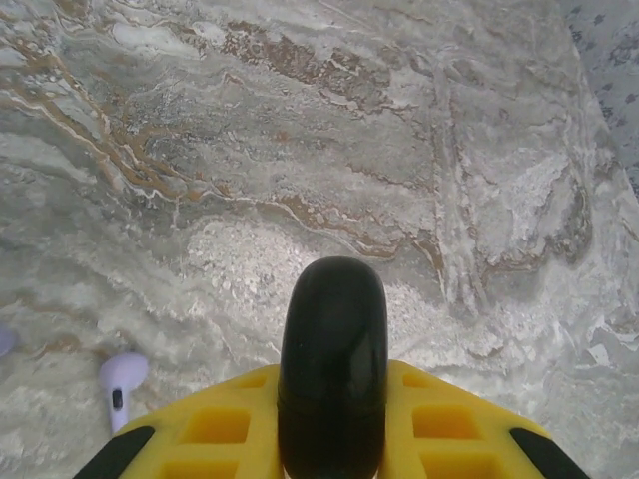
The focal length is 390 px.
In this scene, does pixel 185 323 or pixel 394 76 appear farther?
pixel 394 76

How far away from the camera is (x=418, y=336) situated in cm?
23.8

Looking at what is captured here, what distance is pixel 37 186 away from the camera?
0.491 ft

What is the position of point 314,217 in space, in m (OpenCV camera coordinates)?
(-0.006, -0.013, 0.216)

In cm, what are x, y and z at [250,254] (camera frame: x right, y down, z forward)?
(-3.6, 0.7, 19.1)

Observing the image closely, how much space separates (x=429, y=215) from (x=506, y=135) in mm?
143

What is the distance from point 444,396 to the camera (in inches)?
2.78

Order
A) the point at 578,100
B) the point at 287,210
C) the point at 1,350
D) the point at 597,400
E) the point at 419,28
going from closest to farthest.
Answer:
the point at 1,350 → the point at 287,210 → the point at 419,28 → the point at 597,400 → the point at 578,100

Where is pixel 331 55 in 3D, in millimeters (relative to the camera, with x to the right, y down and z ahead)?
(5, -119, 252)

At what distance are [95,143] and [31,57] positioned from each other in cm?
4.1

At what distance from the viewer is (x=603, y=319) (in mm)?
370

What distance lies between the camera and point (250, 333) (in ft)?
0.598

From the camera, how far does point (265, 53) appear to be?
0.732 ft

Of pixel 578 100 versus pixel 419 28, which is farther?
pixel 578 100

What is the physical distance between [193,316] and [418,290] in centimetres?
13.9

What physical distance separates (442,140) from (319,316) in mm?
259

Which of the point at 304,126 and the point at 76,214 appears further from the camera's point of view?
the point at 304,126

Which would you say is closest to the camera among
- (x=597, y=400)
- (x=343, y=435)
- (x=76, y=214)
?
(x=343, y=435)

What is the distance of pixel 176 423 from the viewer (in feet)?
0.208

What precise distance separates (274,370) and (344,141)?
0.597 feet

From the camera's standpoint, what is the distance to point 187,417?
2.57 inches

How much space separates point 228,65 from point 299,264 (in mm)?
113

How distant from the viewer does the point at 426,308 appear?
0.811 feet
